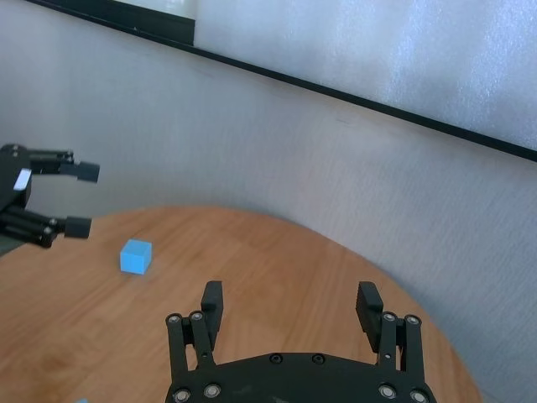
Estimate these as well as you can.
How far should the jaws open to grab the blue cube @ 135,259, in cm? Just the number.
3.7
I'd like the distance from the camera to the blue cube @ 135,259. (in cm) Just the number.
42.0
